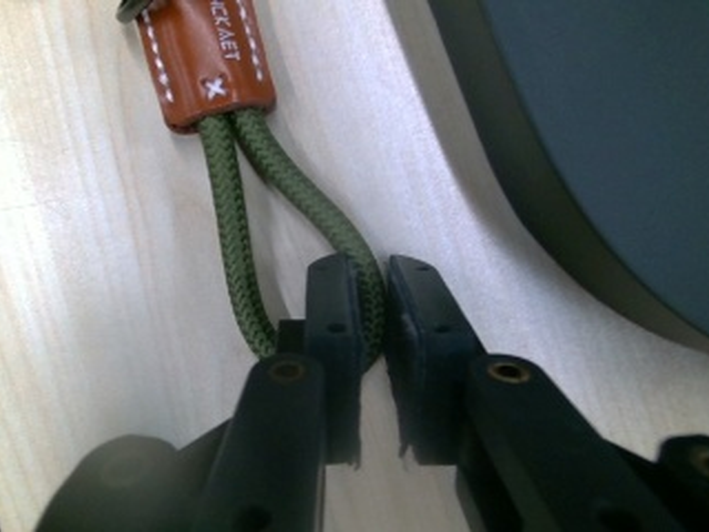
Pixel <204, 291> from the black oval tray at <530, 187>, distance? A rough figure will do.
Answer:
7 centimetres
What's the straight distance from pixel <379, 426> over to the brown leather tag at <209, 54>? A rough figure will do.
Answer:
9 centimetres
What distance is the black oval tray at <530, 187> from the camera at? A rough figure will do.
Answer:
10 centimetres
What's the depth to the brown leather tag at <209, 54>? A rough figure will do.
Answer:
10 centimetres
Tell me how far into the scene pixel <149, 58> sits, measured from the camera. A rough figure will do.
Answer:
10 centimetres
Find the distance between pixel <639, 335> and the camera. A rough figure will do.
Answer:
11 centimetres
